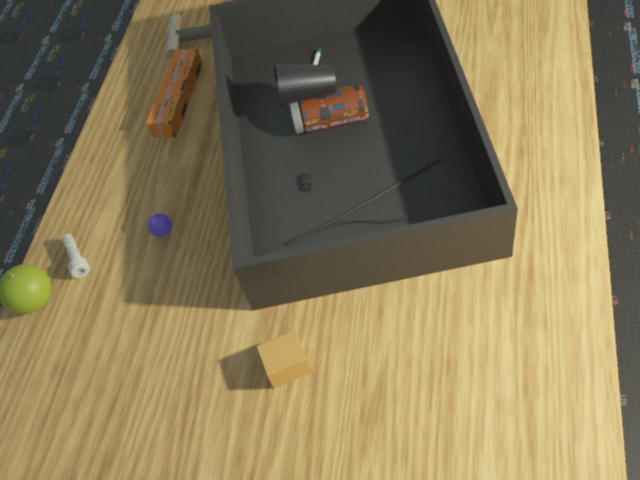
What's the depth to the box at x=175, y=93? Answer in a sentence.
It's roughly 135.1 cm from the lens.
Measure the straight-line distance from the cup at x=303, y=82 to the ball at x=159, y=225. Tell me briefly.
Just about 33.4 cm.
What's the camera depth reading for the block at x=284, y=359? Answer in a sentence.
The camera is 99.4 cm from the block at x=284, y=359.
